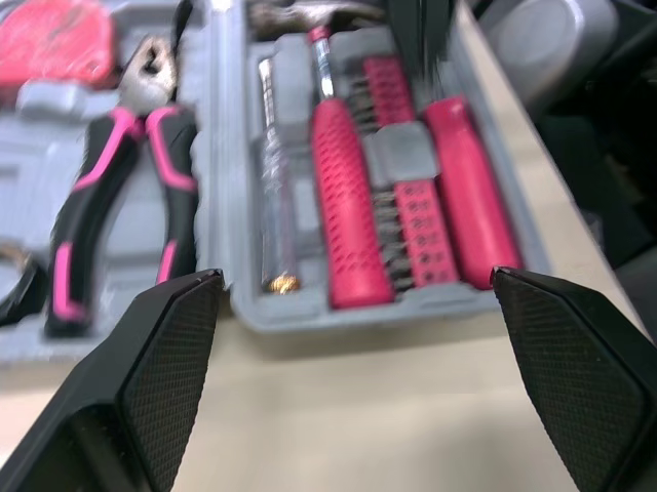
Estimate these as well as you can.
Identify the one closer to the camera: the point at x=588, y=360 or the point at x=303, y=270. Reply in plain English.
The point at x=588, y=360, it seems.
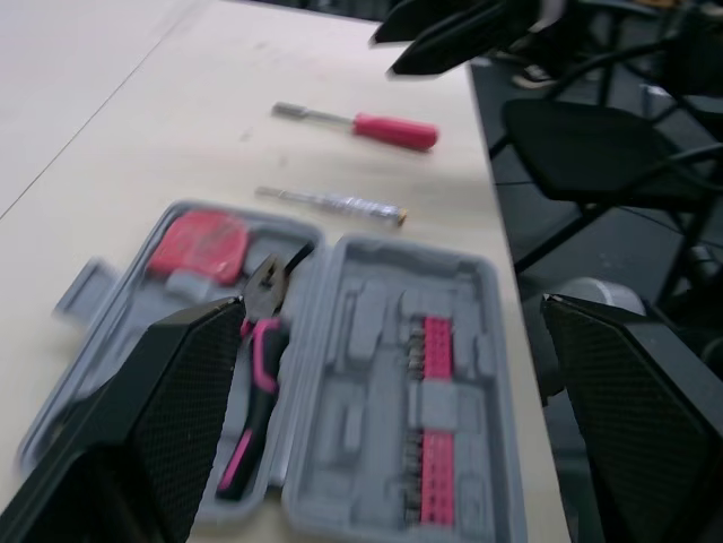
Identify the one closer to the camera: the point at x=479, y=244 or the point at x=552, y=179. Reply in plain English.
The point at x=479, y=244, it seems.
